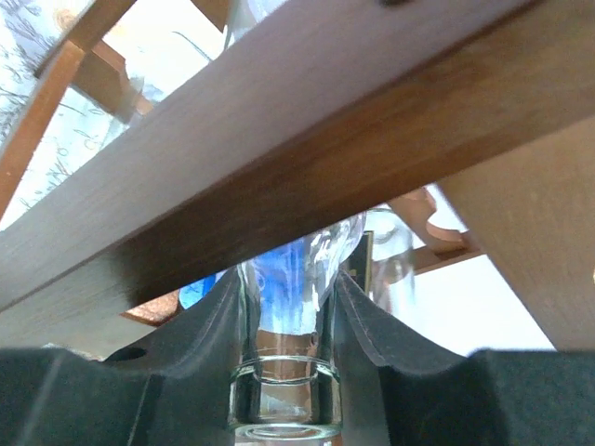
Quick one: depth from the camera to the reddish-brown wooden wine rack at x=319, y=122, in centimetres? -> 4.5cm.
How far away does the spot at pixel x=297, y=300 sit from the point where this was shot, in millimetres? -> 116mm.
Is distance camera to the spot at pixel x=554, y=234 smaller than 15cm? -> Yes.
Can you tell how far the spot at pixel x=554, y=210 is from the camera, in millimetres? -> 62mm.
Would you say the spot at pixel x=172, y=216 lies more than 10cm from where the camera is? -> No.
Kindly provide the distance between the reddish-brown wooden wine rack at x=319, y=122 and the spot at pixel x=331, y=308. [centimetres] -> 8.5cm.
